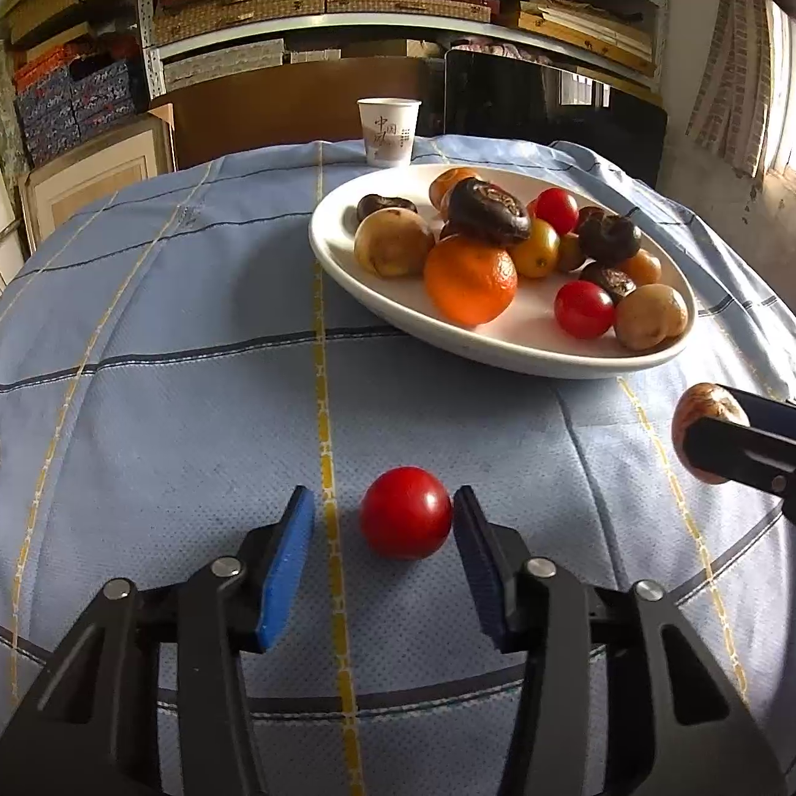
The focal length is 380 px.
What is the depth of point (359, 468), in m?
0.14
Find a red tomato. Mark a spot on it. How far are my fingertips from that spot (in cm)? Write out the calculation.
Where the fingertips would meet: at (381, 502), depth ~ 13.1 cm
Red tomato: at (405, 513), depth ~ 10.7 cm
Forward = object depth - fingertip depth = 10.7 - 13.1 = -2.4 cm
Right of the fingertips ~ 0.7 cm
Down from the fingertips ~ -0.3 cm
Total distance = sqrt(forward**2 + right**2 + down**2) = sqrt((-2.4)**2 + 0.7**2 + (-0.3)**2) = 2.5 cm
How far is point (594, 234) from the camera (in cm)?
18.6
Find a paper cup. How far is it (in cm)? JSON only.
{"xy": [388, 132], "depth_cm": 34.1}
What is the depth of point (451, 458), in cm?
14.8
